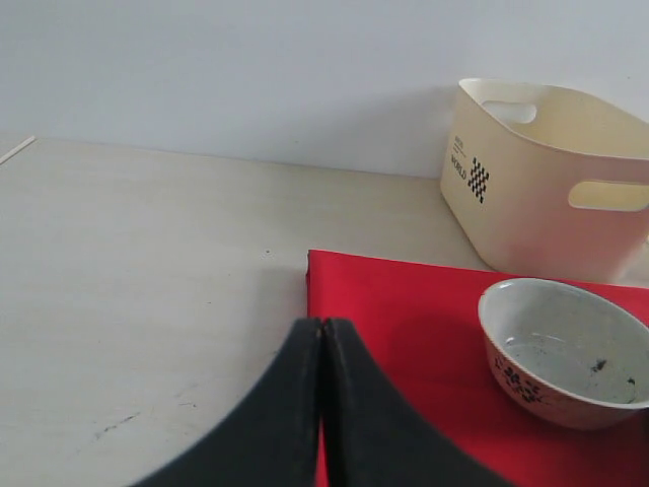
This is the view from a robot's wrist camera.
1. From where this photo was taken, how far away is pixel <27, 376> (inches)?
About 12.6 inches.
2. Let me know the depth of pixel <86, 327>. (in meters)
About 0.363 meters.
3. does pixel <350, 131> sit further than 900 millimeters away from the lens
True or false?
False.
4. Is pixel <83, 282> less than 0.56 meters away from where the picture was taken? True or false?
True.
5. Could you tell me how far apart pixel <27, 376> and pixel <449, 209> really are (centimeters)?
About 42.1 centimeters.
